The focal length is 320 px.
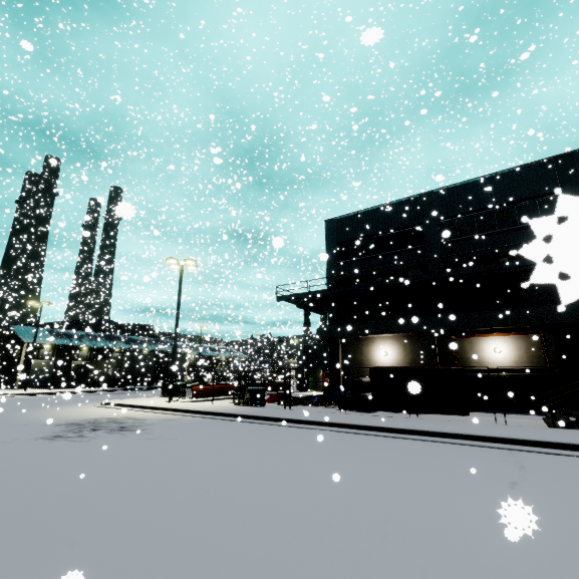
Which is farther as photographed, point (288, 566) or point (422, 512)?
point (422, 512)

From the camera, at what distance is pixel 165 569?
3.67 metres

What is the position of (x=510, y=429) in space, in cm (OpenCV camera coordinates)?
(749, 477, 1081)

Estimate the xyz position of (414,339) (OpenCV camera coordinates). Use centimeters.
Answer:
(879, 354, 2238)

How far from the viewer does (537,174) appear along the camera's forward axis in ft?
66.8

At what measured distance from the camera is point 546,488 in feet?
20.2

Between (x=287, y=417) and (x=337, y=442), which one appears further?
(x=287, y=417)

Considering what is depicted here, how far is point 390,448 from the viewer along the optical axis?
9.47 m

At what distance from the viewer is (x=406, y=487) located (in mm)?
6223

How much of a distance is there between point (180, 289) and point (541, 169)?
25544 millimetres

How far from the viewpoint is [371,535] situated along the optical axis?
4377mm

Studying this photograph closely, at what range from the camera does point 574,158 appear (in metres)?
19.3

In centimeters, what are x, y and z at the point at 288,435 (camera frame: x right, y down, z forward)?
(-3, 525, 1155)

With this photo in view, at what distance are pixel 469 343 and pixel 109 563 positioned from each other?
21594 millimetres

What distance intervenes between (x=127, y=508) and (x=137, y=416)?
493 inches

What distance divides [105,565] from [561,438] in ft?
38.7

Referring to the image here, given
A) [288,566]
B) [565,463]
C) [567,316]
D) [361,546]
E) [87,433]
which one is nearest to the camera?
[288,566]

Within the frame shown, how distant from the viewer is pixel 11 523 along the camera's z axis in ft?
15.8

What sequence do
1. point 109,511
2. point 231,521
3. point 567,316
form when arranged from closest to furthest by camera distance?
point 231,521 → point 109,511 → point 567,316

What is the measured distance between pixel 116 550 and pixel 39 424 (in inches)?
529

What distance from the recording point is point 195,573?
357 cm

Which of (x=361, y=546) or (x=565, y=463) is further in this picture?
(x=565, y=463)

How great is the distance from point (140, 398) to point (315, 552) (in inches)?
941
